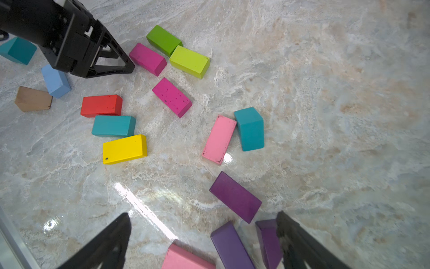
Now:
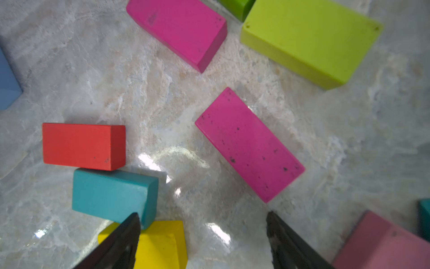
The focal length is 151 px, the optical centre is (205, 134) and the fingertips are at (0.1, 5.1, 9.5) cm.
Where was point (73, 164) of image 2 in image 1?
[96, 112]
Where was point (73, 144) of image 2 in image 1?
[97, 103]
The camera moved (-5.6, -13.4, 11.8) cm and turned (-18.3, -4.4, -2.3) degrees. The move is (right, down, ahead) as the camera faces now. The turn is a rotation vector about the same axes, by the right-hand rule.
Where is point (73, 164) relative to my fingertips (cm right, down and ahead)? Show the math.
Match in image 1: (96, 112)
Lens distortion: small
Without the rotation = (96, 112) rotated by (18.3, 4.4, 2.3) degrees = (104, 57)
Parallax in y = 57 - 164 = -107 px
Pixels from centre = 57 - 134 = -77 px
Depth = (focal length · move down - pixels from centre · move ahead) / parallax = (151 · (-13.4) - (-77) · 11.8) / (-107) = (-2023.4 - (-908.6)) / (-107) = -1114.8 / (-107) = 10.4 cm
Right of the camera ≈ -9.1 cm
Down from the camera ≈ 1.9 cm
From the fingertips = (right, down, depth) - fingertips = (-9.1, 1.9, 10.4) - (0.1, 5.1, 9.5) = (-9.2, -3.2, 0.9) cm
Between the fingers? no
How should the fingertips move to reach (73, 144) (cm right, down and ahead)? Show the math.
Match in image 1: (97, 103)
Lens distortion: small
Without the rotation = (97, 103) rotated by (18.3, 4.4, 2.3) degrees = (104, 46)
Parallax in y = 46 - 144 = -98 px
Pixels from centre = 46 - 134 = -88 px
Depth = (focal length · move down - pixels from centre · move ahead) / parallax = (151 · (-13.4) - (-88) · 11.8) / (-98) = (-2023.4 - (-1038.4)) / (-98) = -985 / (-98) = 10.1 cm
Right of the camera = (x - centre x) · depth / focal length = (73 - 205) · 10.1 / 151 = -8.8 cm
Down from the camera = (y - centre y) · depth / focal length = (144 - 134) · 10.1 / 151 = 0.7 cm
From the fingertips = (right, down, depth) - fingertips = (-8.8, 0.7, 10.1) - (0.1, 5.1, 9.5) = (-8.9, -4.4, 0.6) cm
Between the fingers? no
